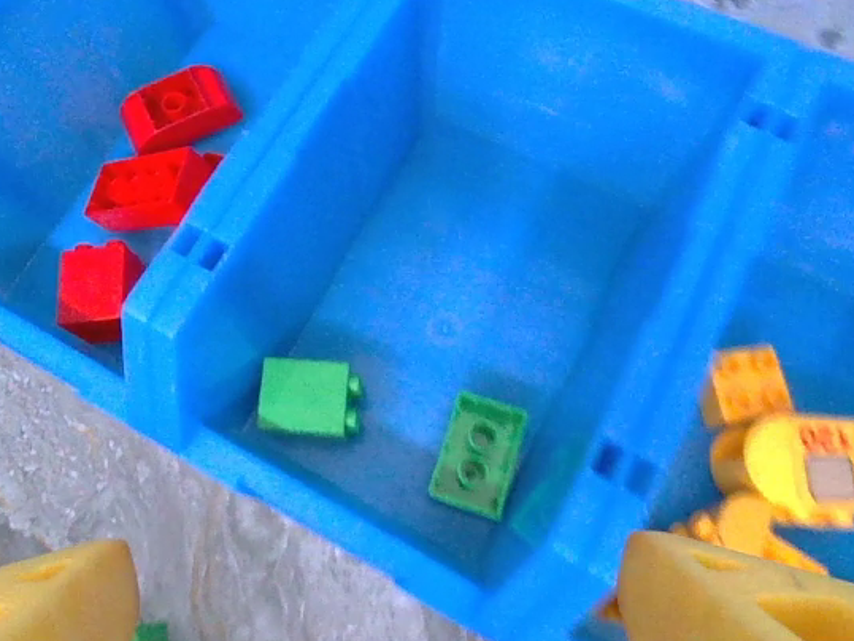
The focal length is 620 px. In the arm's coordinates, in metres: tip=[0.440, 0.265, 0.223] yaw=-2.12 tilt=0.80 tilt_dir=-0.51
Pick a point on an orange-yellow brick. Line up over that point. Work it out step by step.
Orange-yellow brick: at (745, 387)
Where the gripper would land: (396, 564)
Gap right in the picture ≈ 0.159 m
Gap up in the picture ≈ 0.070 m
Picture right, in the arm's axes = (cos(yaw), sin(yaw)) = (cos(-2.12), sin(-2.12)) = (-0.522, -0.853)
Picture up, in the arm's axes = (-sin(yaw), cos(yaw)) = (0.853, -0.522)
Move = gap right × picture right + gap up × picture up = 0.159 × (-0.522, -0.853) + 0.070 × (0.853, -0.522) = (-0.023, -0.172) m
New position = tip + move = (0.440, 0.265) + (-0.023, -0.172) = (0.417, 0.093) m
Length of the move = √((-0.023)² + (-0.172)²) = 0.174 m
Already lined up (within 0.02 m)? 0.174 ≥ 0.02, so no
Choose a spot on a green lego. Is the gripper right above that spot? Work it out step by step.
Green lego: at (477, 465)
Where the gripper would land: (396, 564)
Gap right in the picture ≈ 0.037 m
Gap up in the picture ≈ 0.040 m
Picture right, in the arm's axes = (cos(yaw), sin(yaw)) = (cos(-2.12), sin(-2.12)) = (-0.522, -0.853)
Picture up, in the arm's axes = (-sin(yaw), cos(yaw)) = (0.853, -0.522)
Move = gap right × picture right + gap up × picture up = 0.037 × (-0.522, -0.853) + 0.040 × (0.853, -0.522) = (0.015, -0.052) m
New position = tip + move = (0.440, 0.265) + (0.015, -0.052) = (0.455, 0.213) m
Length of the move = √(0.015² + (-0.052)²) = 0.054 m
Lined up (within 0.02 m)? 0.054 ≥ 0.02, so no
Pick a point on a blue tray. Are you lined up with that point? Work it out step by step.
Blue tray: at (519, 180)
Where the gripper would land: (396, 564)
Gap right in the picture ≈ 0.072 m
Gap up in the picture ≈ 0.192 m
Picture right, in the arm's axes = (cos(yaw), sin(yaw)) = (cos(-2.12), sin(-2.12)) = (-0.522, -0.853)
Picture up, in the arm's axes = (-sin(yaw), cos(yaw)) = (0.853, -0.522)
Move = gap right × picture right + gap up × picture up = 0.072 × (-0.522, -0.853) + 0.192 × (0.853, -0.522) = (0.126, -0.162) m
New position = tip + move = (0.440, 0.265) + (0.126, -0.162) = (0.566, 0.103) m
Length of the move = √(0.126² + (-0.162)²) = 0.205 m
Lined up (within 0.02 m)? 0.205 ≥ 0.02, so no
